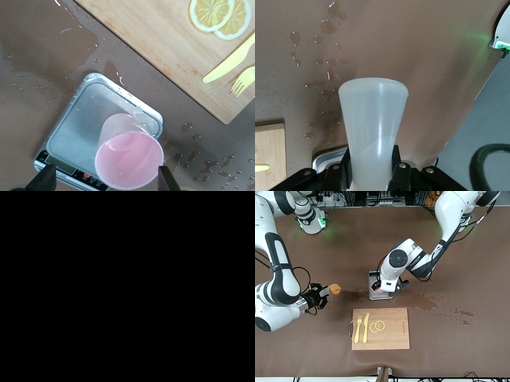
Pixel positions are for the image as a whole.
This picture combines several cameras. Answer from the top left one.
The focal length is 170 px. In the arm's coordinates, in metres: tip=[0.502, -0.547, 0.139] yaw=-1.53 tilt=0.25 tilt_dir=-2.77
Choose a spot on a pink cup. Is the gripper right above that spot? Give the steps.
Pink cup: at (128, 159)
Where the gripper would land: (105, 118)
Gap right in the picture ≈ 0.031 m
Gap up in the picture ≈ -0.037 m
Picture right, in the arm's axes = (cos(yaw), sin(yaw)) = (cos(-1.53), sin(-1.53)) = (0.041, -0.999)
Picture up, in the arm's axes = (-sin(yaw), cos(yaw)) = (0.999, 0.041)
Move = gap right · picture right + gap up · picture up = 0.031 · (0.041, -0.999) + (-0.037) · (0.999, 0.041) = (-0.036, -0.032) m
New position = tip + move = (0.502, -0.547) + (-0.036, -0.032) = (0.466, -0.579) m
Length of the move = √((-0.036)² + (-0.032)²) = 0.048 m
Lined up (within 0.02 m)? 0.048 ≥ 0.02, so no
